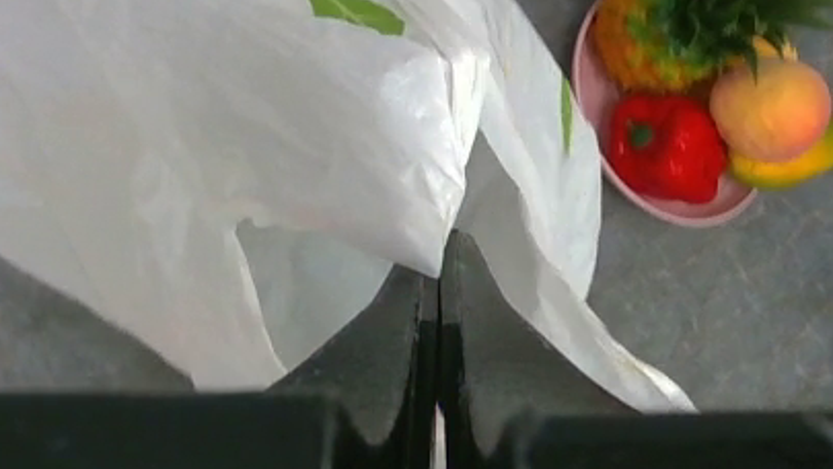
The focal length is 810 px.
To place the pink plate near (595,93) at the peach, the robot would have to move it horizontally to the right in the image.
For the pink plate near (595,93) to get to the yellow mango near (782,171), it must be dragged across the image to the right.
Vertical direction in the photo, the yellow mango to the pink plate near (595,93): up.
